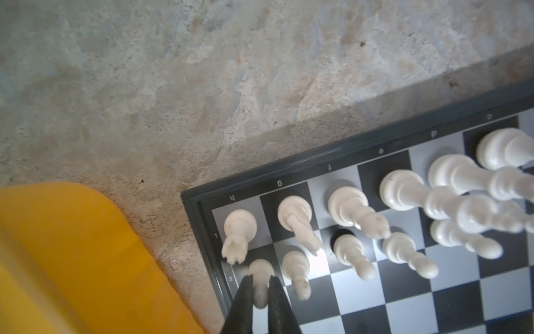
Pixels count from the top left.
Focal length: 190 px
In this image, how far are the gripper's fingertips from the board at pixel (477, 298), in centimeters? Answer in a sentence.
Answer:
The Euclidean distance from the gripper fingertips to the board at pixel (477, 298) is 13.3 cm.
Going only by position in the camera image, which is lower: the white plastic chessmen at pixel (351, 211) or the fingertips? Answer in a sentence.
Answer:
The fingertips are lower in the camera image.
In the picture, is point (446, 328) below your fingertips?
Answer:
Yes.
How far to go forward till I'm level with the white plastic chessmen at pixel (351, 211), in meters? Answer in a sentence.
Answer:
Looking down the gripper's axis, the fingertips are behind the white plastic chessmen at pixel (351, 211) by 0.013 m.
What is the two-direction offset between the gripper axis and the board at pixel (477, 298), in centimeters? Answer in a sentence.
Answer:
To line the gripper up with the board at pixel (477, 298) in its own frame, it should move 13.1 cm right and 2.1 cm down.
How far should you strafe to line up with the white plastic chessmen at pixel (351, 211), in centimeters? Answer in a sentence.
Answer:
The side offset from the fingertips to the white plastic chessmen at pixel (351, 211) works out to 4.7 cm right.
